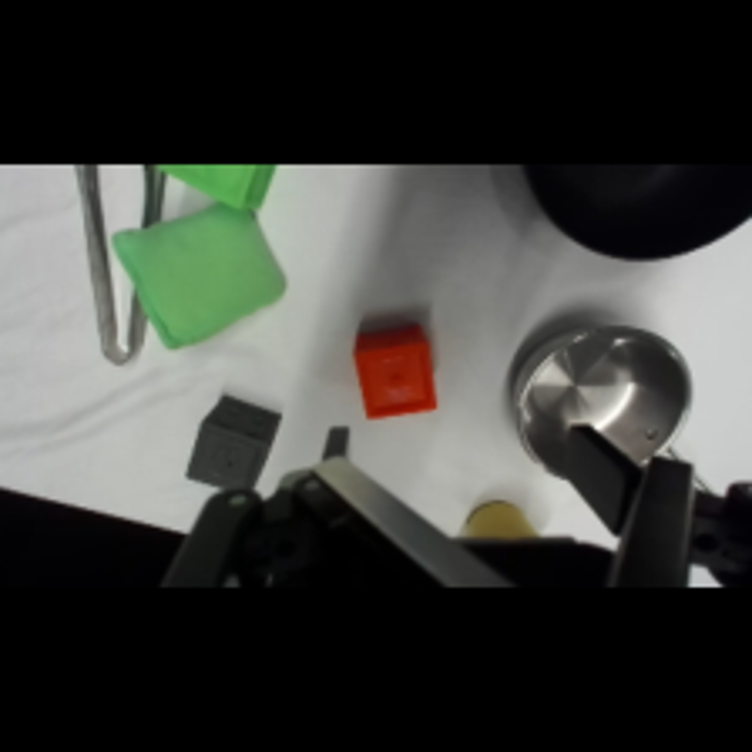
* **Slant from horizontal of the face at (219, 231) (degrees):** 42
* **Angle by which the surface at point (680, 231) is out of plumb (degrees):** 24
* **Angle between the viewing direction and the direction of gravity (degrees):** 21
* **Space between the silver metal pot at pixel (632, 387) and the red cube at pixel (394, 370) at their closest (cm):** 6.4
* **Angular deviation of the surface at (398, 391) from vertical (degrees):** 88
